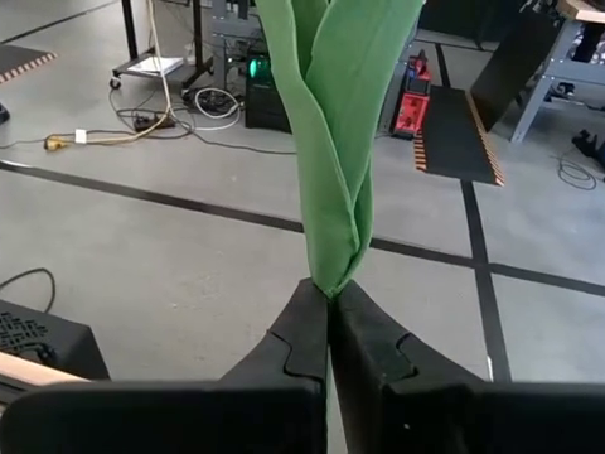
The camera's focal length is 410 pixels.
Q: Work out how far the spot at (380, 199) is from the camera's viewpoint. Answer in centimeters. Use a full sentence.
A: The estimated depth of the spot at (380, 199) from the camera is 214.5 centimeters.
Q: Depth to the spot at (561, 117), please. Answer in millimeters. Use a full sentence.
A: The range from the camera to the spot at (561, 117) is 3135 millimeters.
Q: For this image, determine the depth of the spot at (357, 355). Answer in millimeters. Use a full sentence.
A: The camera is separated from the spot at (357, 355) by 73 millimeters.
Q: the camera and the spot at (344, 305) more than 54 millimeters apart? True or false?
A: True.
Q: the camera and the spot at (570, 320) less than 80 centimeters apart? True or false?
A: False.
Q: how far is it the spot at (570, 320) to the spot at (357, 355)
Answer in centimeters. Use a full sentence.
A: A straight line from the spot at (570, 320) to the spot at (357, 355) would be 193.4 centimeters long.
